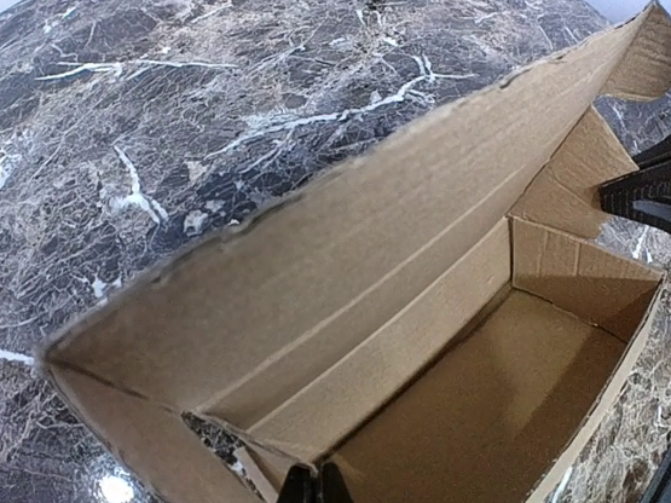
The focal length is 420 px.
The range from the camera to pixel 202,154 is 24.5 cm.
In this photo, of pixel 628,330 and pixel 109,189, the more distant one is pixel 109,189.
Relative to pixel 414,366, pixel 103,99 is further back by 4.8 cm.
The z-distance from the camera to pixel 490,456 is 17.0 cm.
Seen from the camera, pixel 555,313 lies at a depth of 21.9 cm.
